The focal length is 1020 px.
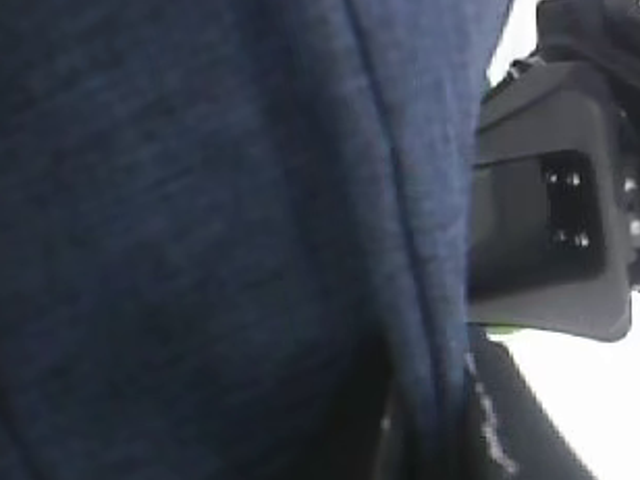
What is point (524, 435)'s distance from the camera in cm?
9.4

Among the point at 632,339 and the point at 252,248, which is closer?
the point at 252,248

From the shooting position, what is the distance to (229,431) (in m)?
0.113

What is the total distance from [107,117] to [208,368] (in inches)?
1.11

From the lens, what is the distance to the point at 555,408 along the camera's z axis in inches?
17.96

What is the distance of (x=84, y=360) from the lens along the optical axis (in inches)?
4.37

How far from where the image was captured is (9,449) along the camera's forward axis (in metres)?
0.112

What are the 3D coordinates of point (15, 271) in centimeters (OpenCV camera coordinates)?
(-3.1, 0.3, 10.9)

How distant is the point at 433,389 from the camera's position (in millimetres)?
101

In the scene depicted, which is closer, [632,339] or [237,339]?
[237,339]

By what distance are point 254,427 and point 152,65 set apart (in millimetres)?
40

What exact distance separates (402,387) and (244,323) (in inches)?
0.71

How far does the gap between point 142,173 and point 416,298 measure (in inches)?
1.19

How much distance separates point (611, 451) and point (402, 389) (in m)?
0.399

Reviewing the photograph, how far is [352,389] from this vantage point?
0.348 ft

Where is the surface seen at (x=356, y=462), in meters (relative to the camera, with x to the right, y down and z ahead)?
(0.003, 0.019, 0.090)

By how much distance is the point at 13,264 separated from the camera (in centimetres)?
10.9

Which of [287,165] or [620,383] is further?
[620,383]

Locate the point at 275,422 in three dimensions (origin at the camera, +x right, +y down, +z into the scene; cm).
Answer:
(-0.5, 1.9, 11.2)

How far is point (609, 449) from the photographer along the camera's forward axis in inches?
18.54
